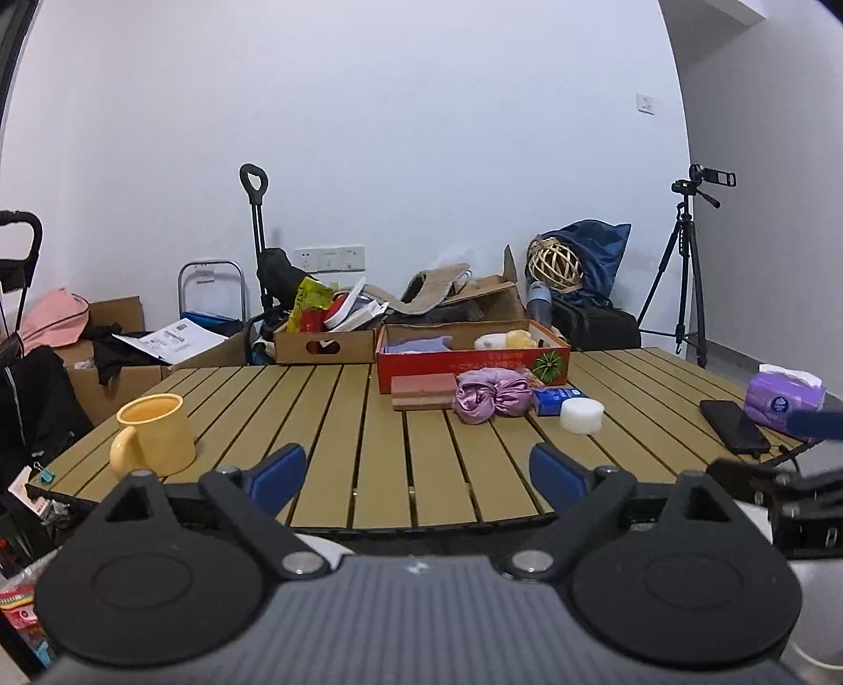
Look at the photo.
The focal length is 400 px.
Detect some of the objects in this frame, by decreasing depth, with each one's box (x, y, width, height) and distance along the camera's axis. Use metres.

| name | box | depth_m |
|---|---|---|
| woven rattan ball | [527, 238, 56, 54] | 1.235 |
| black tripod | [638, 178, 82, 190] | 1.082 |
| green succulent plant | [532, 351, 33, 33] | 0.647 |
| red cardboard box | [376, 319, 194, 75] | 0.636 |
| brown rectangular block | [392, 395, 62, 16] | 0.579 |
| purple satin scrunchie | [453, 368, 80, 57] | 0.549 |
| blue box | [534, 388, 53, 28] | 0.541 |
| black smartphone | [699, 400, 72, 57] | 0.410 |
| yellow mug | [110, 394, 86, 84] | 0.379 |

